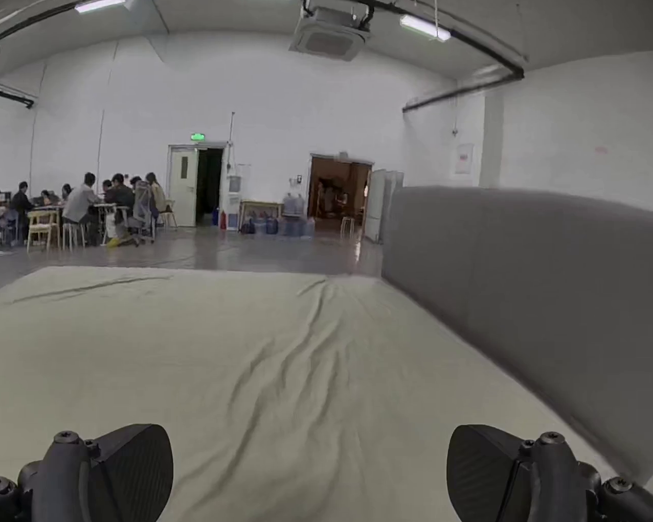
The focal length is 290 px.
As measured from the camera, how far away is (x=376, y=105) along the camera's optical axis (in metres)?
7.188

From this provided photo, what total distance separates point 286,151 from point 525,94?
668.2 centimetres

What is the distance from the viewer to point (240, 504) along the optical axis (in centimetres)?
28.2

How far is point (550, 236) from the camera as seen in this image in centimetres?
58.4

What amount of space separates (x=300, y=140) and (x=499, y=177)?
17.990 ft

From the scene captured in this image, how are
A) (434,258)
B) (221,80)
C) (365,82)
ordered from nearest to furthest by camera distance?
(434,258) → (221,80) → (365,82)

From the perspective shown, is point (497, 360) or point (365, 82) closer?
point (497, 360)

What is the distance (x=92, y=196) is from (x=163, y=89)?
12.047 feet

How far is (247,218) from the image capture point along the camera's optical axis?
6.593 metres

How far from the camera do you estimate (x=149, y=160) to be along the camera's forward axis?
6.001m

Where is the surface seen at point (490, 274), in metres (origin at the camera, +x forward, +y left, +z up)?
(0.794, -0.496, -0.030)

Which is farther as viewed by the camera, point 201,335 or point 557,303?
point 201,335

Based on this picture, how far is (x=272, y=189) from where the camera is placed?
702.8 cm

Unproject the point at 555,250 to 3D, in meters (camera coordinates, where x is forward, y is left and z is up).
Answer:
(0.570, -0.556, 0.043)

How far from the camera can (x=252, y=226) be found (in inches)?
254.13

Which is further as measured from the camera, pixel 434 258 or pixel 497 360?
pixel 434 258

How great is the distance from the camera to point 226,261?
387.7 cm

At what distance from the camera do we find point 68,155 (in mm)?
5211

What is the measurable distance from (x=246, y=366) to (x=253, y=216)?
631.2cm

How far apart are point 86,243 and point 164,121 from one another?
12.197 ft

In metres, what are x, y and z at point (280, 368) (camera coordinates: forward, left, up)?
(0.636, 0.106, -0.249)

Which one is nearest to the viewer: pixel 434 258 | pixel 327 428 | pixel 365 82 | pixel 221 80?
pixel 327 428

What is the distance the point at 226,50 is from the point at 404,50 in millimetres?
4597
